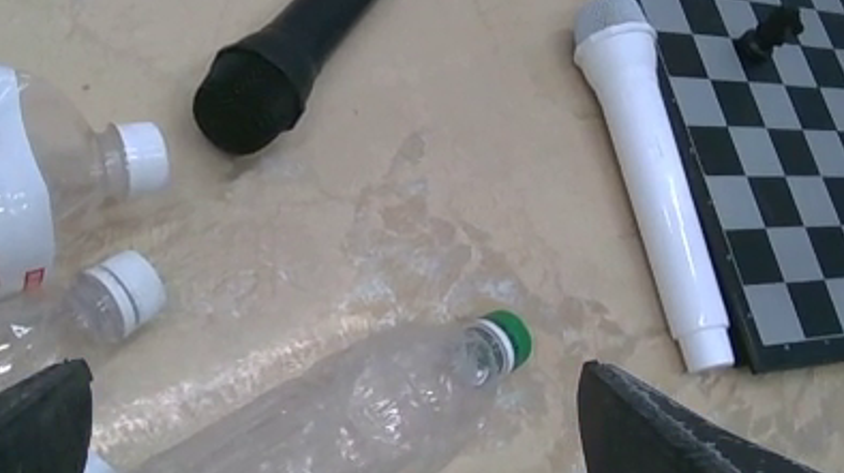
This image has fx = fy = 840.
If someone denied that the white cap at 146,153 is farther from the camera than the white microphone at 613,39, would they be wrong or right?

right

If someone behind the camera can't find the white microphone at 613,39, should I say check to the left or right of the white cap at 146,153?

right

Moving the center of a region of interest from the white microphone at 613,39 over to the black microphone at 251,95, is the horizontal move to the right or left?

left

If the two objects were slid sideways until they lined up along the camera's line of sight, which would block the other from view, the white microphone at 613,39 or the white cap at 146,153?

the white cap

